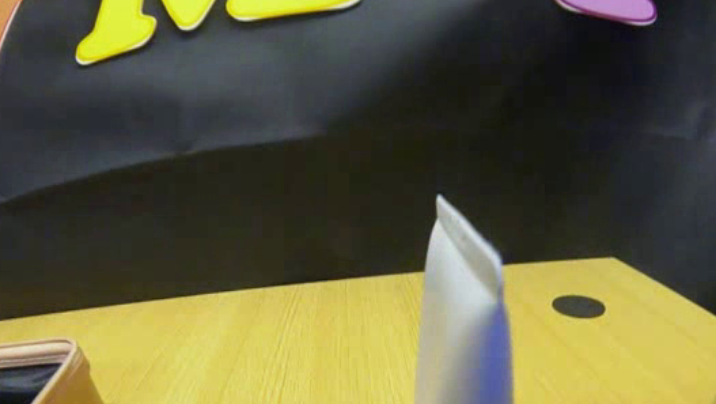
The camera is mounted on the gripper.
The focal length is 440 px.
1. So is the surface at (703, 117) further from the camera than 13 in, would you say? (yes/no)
yes
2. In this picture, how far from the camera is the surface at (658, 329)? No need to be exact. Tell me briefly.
11 in, roughly.
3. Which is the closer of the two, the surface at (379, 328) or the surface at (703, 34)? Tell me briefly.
The surface at (379, 328).
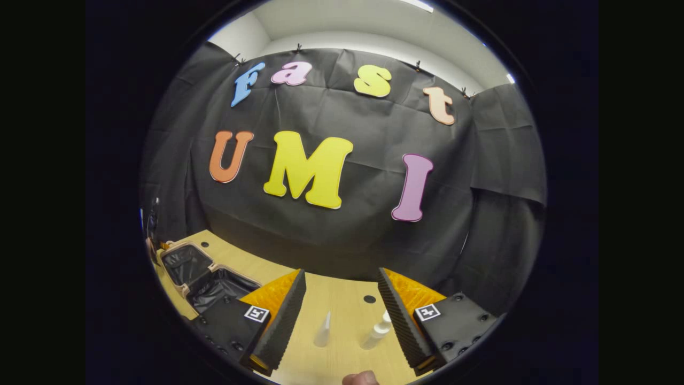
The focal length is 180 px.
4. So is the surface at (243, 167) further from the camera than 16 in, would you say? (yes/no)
yes
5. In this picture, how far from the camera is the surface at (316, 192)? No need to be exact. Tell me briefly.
28 in, roughly.
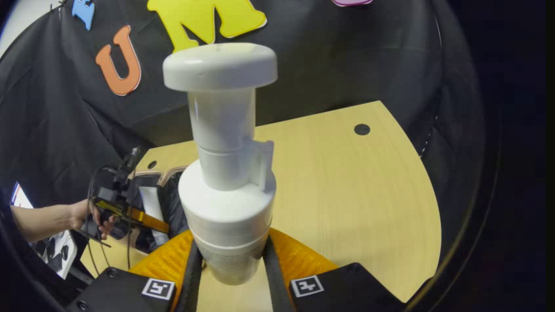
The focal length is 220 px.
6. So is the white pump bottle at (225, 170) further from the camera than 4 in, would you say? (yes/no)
no
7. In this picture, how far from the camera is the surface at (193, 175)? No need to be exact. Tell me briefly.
3 in, roughly.
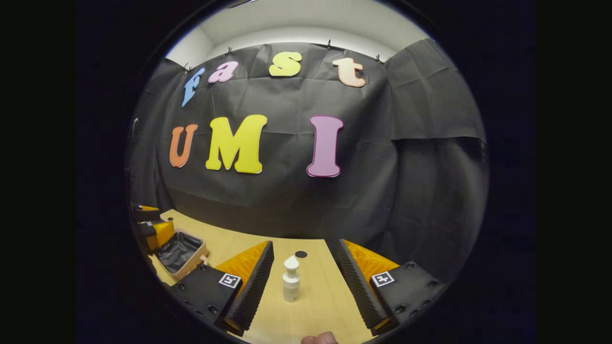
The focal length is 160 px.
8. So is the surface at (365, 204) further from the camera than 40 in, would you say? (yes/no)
no
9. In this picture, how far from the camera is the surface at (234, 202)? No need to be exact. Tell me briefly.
30 in, roughly.
